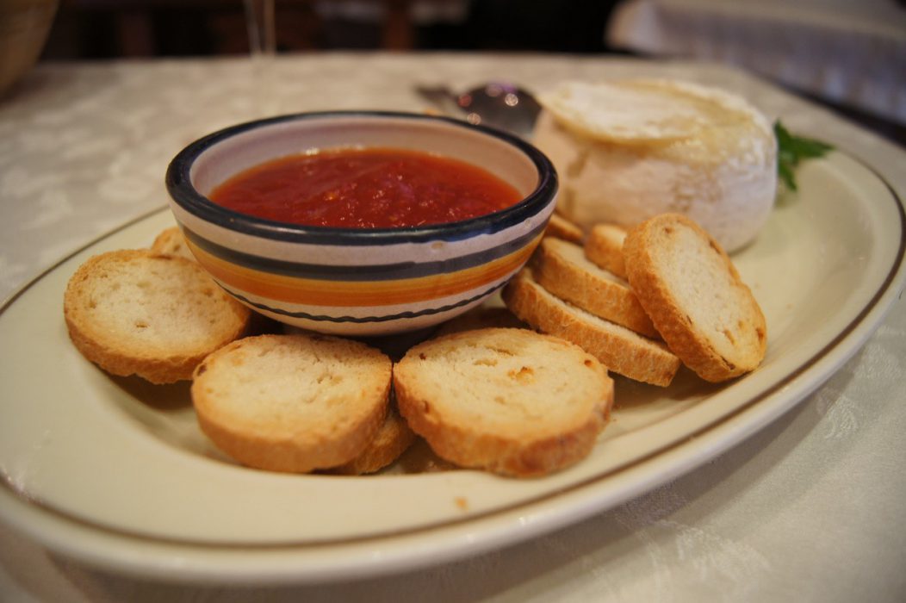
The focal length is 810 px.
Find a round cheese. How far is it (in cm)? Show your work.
Pixel: (660, 156)
Edges: (536, 129), (776, 179)
Size in pixels = √((776 - 536)² + (179 - 129)²) = 245 px
Real size ≈ 8.3 cm
Distance = focal length × real size / size in pixels = 810 × 8.3 / 245 = 27.4 cm
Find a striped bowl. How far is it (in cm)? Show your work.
Pixel: (360, 256)
Edges: (177, 220), (542, 228)
Size in pixels = √((542 - 177)² + (228 - 220)²) = 365 px
Real size ≈ 8.8 cm
Distance = focal length × real size / size in pixels = 810 × 8.8 / 365 = 19.5 cm
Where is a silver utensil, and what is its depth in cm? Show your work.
Pixel: (488, 105)
Edges: (416, 90), (537, 115)
Size in pixels = √((537 - 416)² + (115 - 90)²) = 124 px
Real size ≈ 6.0 cm
Distance = focal length × real size / size in pixels = 810 × 6.0 / 124 = 39.2 cm
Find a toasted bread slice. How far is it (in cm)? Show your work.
Pixel: (504, 399)
Edges: (394, 384), (609, 412)
Size in pixels = √((609 - 394)² + (412 - 384)²) = 217 px
Real size ≈ 5.0 cm
Distance = focal length × real size / size in pixels = 810 × 5.0 / 217 = 18.7 cm
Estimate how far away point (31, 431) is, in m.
0.169
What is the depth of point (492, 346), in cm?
21.0
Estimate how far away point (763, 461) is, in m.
0.195
